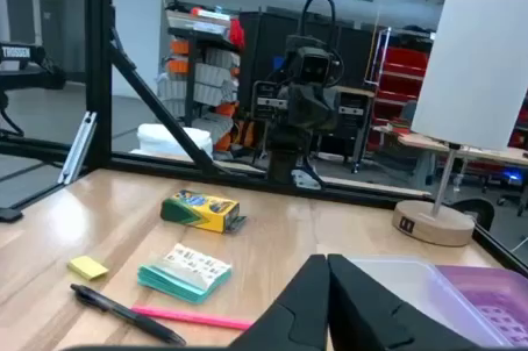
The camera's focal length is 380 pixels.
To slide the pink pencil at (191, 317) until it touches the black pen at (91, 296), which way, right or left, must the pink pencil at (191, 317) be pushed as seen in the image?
Left

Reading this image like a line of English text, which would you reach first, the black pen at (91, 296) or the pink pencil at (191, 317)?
The black pen

